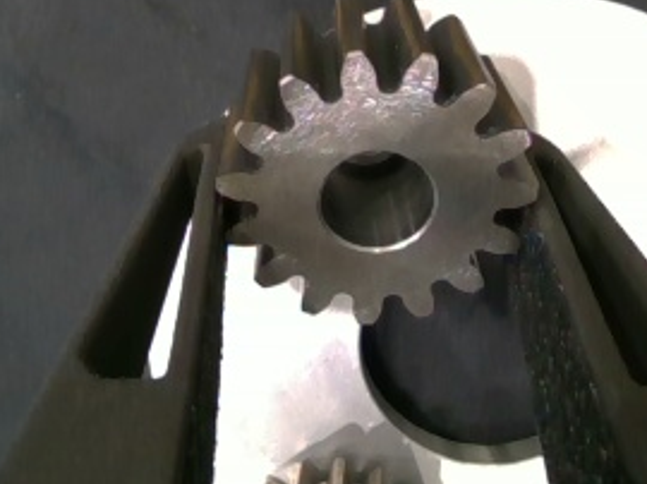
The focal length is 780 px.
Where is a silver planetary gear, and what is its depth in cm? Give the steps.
Position in the image: (353, 101)
Edge pixels: (240, 241), (496, 90)
Apparent size = √((496 − 240)² + (241 − 90)²) = 297 px
Physical size ≈ 4.0 cm
Distance = focal length × physical size / apparent size = 780 × 4.0 / 297 = 10.5 cm
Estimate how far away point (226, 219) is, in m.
0.106
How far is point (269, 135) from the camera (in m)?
0.100
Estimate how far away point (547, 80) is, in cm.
13.9
